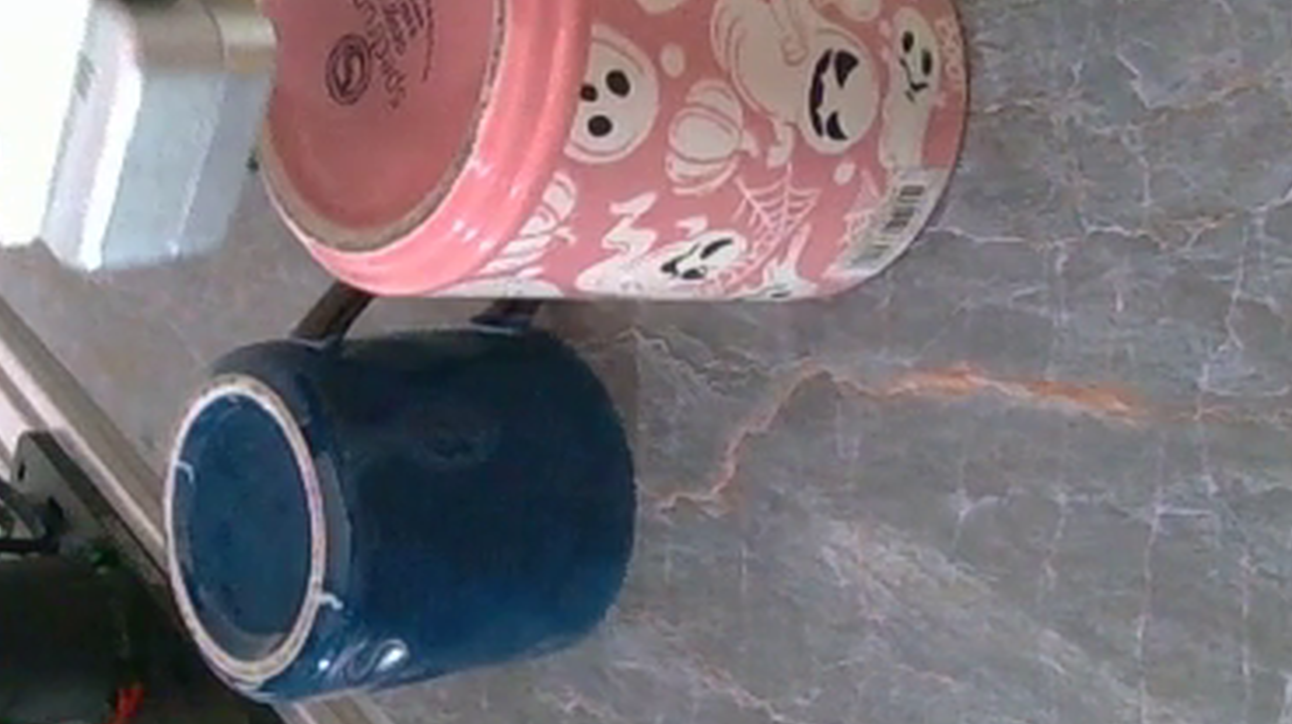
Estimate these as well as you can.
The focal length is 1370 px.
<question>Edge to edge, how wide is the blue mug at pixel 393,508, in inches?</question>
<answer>4.4</answer>
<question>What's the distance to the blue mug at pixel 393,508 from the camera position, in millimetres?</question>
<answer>296</answer>
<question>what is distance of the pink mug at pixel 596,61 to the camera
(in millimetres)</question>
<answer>209</answer>
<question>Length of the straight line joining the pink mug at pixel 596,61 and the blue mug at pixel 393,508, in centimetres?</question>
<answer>12.7</answer>
